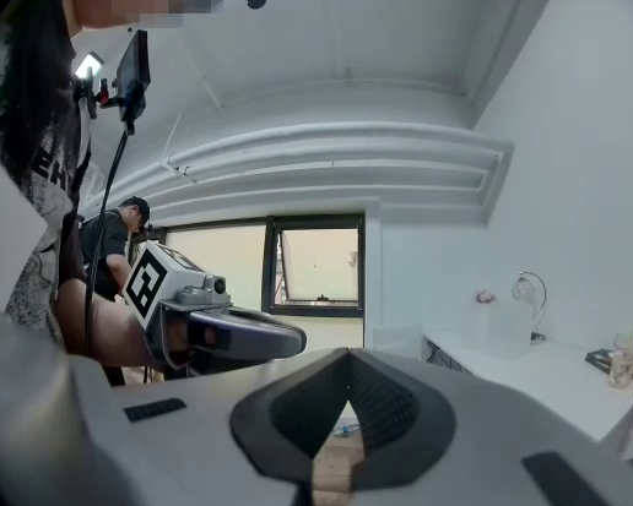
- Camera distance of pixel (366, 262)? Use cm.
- 131.7 centimetres
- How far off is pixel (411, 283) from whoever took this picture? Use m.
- 1.238 metres
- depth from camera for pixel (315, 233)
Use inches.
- 71.1 inches
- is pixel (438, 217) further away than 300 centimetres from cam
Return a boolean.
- false
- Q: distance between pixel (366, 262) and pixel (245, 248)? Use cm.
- 128.2 centimetres
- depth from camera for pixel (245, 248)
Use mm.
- 1948 millimetres
